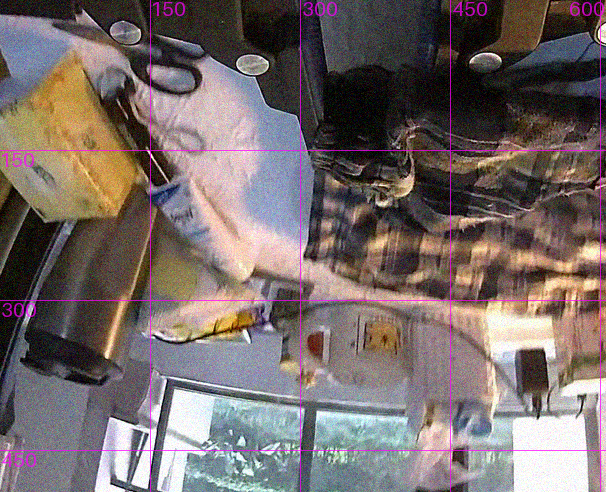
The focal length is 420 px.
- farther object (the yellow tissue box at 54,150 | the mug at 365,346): the mug
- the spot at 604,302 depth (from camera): 38.1cm
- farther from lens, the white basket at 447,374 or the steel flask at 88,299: the white basket
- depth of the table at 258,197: 34.4cm
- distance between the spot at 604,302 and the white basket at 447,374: 20.4cm
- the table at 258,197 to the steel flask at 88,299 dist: 16.1cm
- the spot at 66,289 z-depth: 27.9cm
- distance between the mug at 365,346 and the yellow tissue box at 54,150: 36.9cm
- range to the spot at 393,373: 46.1cm
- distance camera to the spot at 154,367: 199.4cm
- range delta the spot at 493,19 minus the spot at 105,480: -166.3cm
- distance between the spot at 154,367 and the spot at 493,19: 219.7cm
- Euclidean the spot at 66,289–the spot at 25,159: 10.0cm
